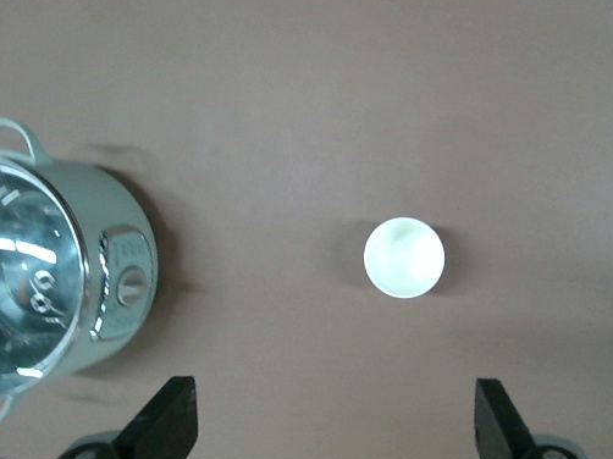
Please estimate how far the white cup at (403, 250) lies ahead of the gripper tips along its pointing axis.
[a] 24.0 in [b] 12.3 in
=> [b]
Compute the lateral displacement of the white cup at (403, 250) from the center of the fingertips.
[a] 1.9 in left [b] 1.9 in right
=> [b]
From the wrist camera's point of view, how high or low is the white cup at (403, 250) relative to the gripper's aim?
=> 0.4 in up
